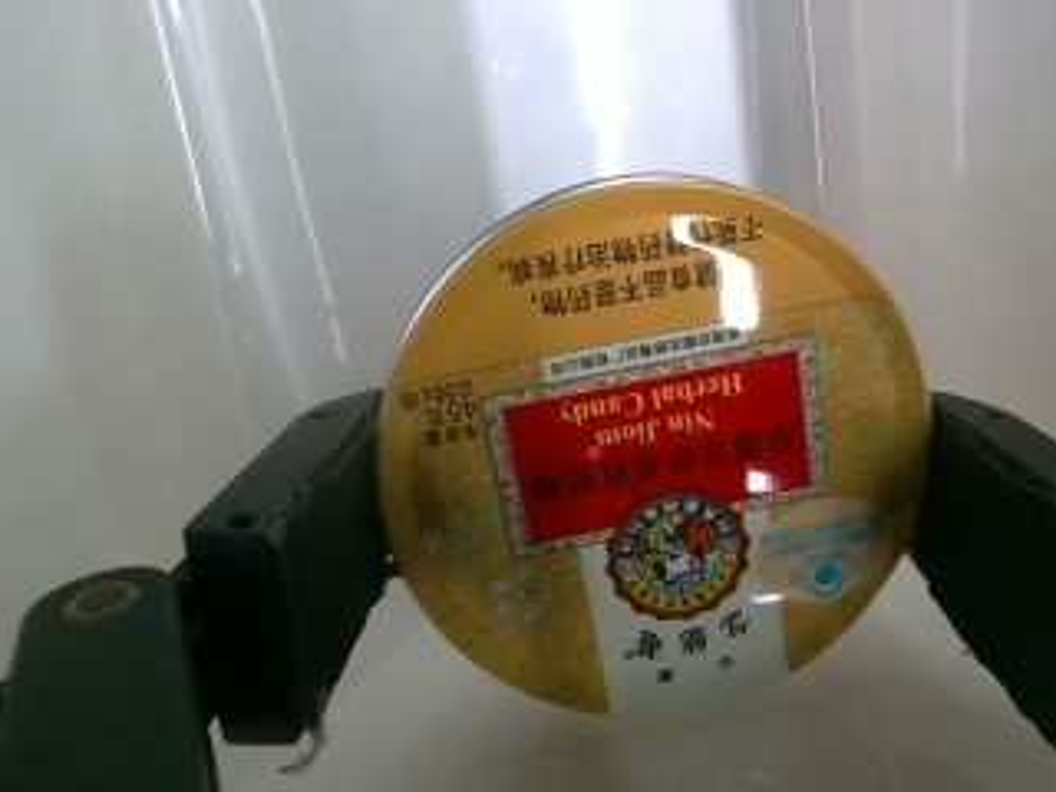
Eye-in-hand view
[request] Looking at the picture, what's the actual width of the round yellow candy tin?
[reply] Approximately 6.7 cm.
